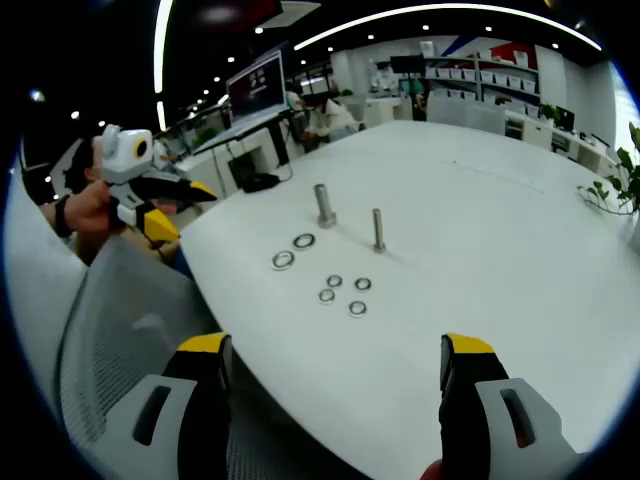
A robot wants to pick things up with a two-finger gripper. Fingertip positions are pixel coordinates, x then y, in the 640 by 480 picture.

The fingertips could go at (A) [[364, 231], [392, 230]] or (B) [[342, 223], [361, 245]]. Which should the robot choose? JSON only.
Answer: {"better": "A", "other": "misses"}

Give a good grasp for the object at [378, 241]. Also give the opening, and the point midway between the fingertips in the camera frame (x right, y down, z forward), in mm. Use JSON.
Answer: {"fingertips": [[366, 221], [391, 242]], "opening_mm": 53, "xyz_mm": [62, -16, 256]}

